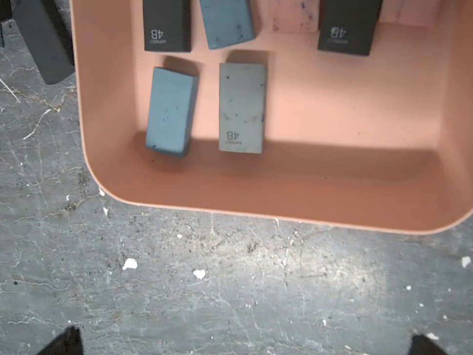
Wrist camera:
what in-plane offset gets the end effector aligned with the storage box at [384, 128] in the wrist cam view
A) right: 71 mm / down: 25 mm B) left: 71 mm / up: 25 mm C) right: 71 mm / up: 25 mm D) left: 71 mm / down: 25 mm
C
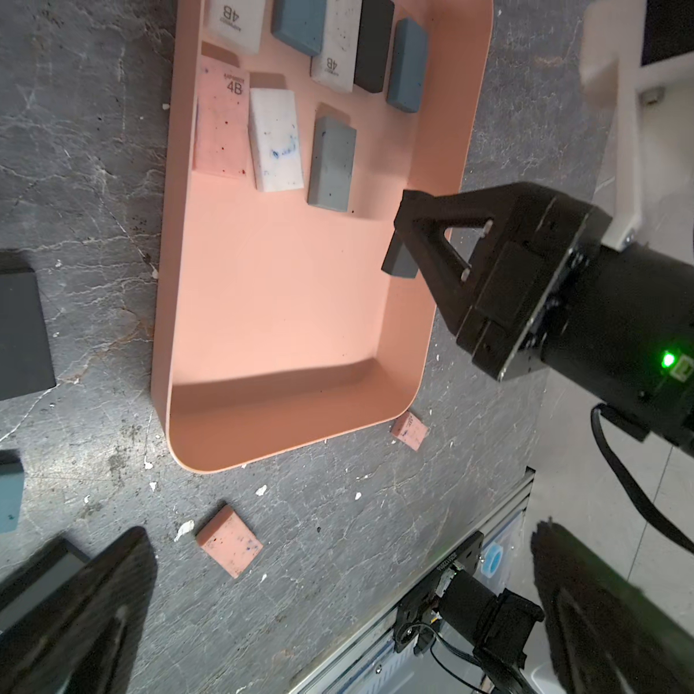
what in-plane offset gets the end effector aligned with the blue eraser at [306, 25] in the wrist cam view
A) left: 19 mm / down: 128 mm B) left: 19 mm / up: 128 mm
B
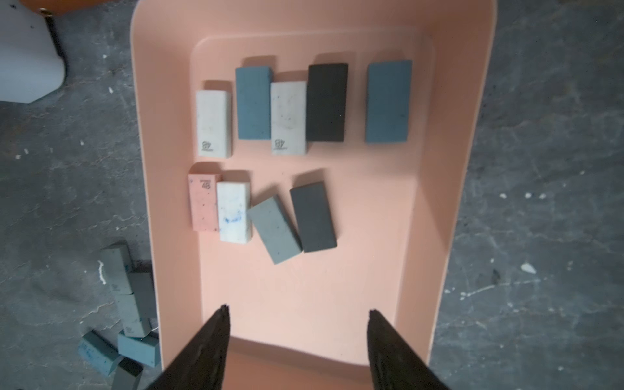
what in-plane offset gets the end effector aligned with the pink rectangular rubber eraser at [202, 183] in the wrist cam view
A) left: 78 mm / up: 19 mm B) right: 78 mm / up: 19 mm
A
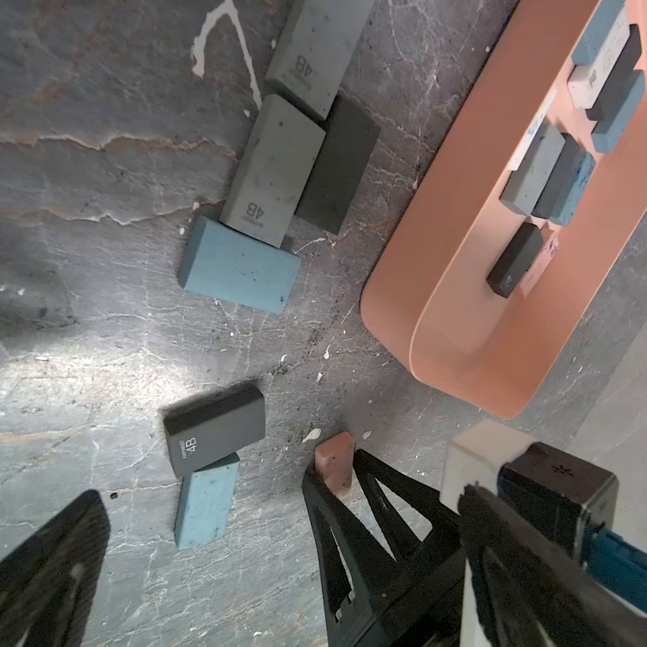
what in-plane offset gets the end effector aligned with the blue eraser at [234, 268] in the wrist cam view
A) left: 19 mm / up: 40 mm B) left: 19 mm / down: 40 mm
A
